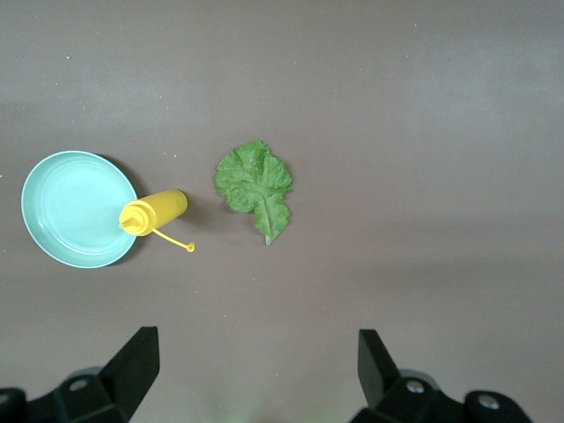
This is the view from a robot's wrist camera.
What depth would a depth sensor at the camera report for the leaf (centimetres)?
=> 55.7 cm
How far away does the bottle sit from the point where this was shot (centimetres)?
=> 44.1 cm
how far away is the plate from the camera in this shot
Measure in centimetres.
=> 57.9 cm
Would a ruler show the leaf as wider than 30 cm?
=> no
